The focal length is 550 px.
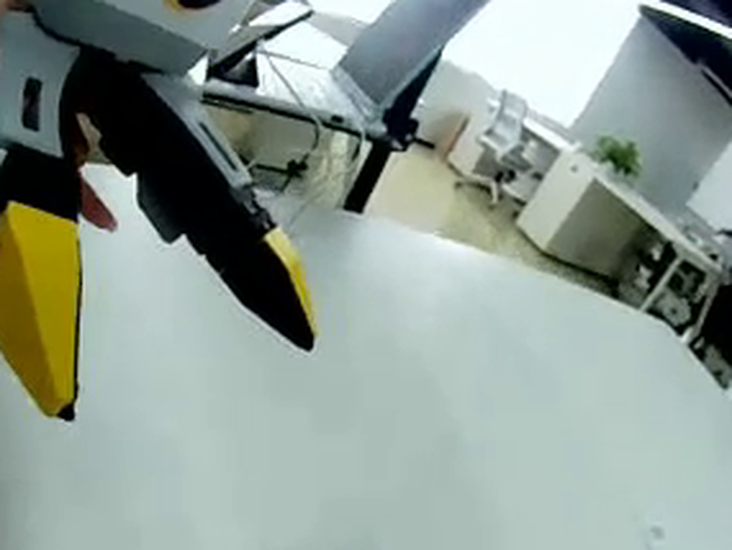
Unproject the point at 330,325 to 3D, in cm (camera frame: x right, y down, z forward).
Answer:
(-3.1, 4.3, 46.8)

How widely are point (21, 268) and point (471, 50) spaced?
5.107 metres

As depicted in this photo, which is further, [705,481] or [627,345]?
[627,345]

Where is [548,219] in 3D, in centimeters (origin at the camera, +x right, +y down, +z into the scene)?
(145.0, -50.1, 424.0)

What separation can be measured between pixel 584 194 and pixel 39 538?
14.055 feet

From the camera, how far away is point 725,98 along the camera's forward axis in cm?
514.8

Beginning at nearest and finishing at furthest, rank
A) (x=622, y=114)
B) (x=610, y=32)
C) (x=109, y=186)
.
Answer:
(x=109, y=186), (x=610, y=32), (x=622, y=114)

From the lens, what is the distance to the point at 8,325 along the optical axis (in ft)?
0.319

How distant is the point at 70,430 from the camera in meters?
0.266

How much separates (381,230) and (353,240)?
3.06 inches

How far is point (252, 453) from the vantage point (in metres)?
0.311

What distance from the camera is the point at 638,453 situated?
0.530m

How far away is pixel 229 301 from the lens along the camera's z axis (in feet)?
1.430

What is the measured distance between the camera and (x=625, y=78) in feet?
16.338

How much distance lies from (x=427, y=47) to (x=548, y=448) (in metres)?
0.545

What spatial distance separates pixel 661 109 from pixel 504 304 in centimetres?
573.5

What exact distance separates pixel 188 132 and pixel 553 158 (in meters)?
4.838

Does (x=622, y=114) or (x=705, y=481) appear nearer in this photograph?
(x=705, y=481)

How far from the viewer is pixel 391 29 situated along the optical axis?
0.856 m

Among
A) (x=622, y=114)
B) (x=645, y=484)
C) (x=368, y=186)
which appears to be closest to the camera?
(x=645, y=484)

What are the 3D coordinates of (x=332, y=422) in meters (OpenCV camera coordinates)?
(-0.023, 0.101, 0.363)

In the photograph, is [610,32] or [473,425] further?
[610,32]

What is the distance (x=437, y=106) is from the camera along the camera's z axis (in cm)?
494.6
